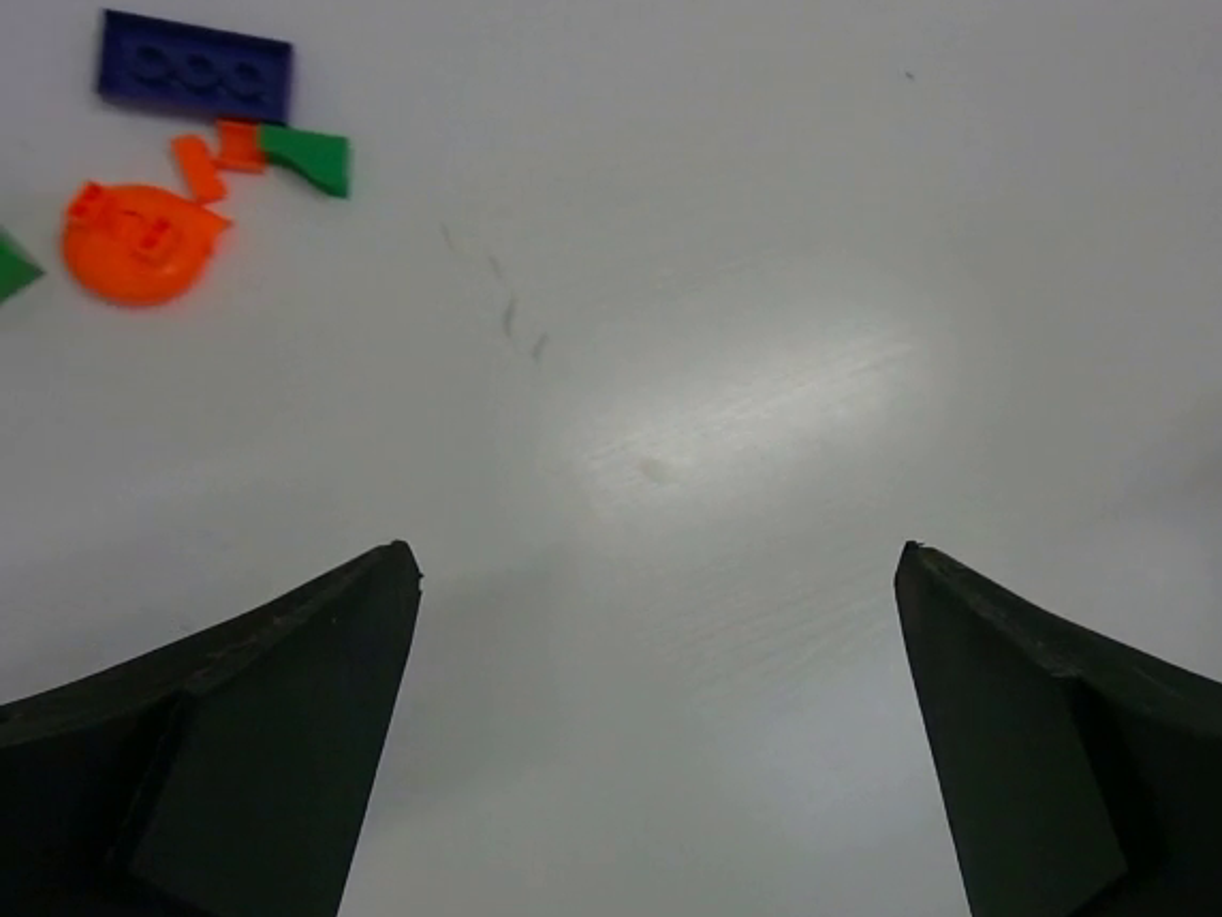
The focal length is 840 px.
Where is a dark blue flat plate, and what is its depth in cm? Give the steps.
Location: (195, 65)
Opposite edges: (188, 116), (200, 27)
Size in pixels = sqrt((200 - 188)^2 + (116 - 27)^2) = 90 px
Real size ≈ 3.4 cm
Distance from the camera = focal length * real size / size in pixels = 840 * 3.4 / 90 = 31.7 cm
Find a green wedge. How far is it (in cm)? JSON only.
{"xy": [306, 157], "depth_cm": 31.7}
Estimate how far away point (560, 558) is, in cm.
34.2
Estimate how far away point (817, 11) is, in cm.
38.9
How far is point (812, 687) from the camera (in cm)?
36.8
